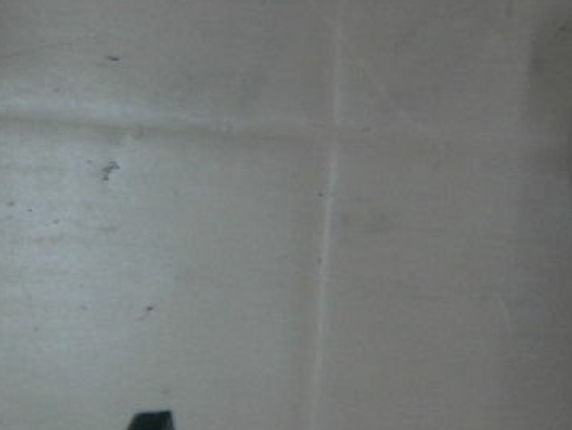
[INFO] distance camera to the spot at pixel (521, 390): 43.7 cm.
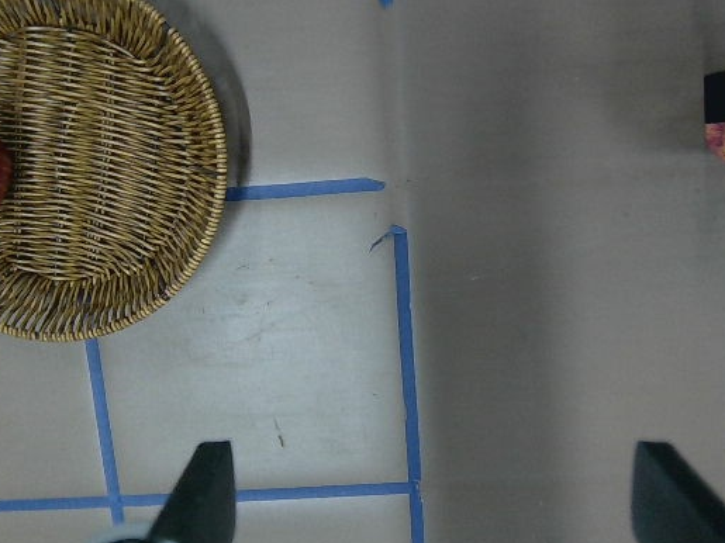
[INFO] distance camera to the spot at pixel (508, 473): 52.8 cm.
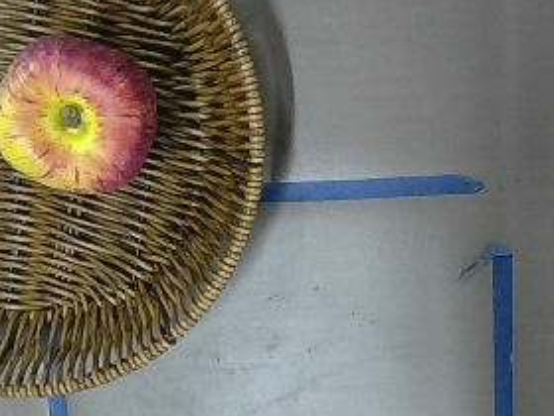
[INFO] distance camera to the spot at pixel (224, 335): 49.4 cm.
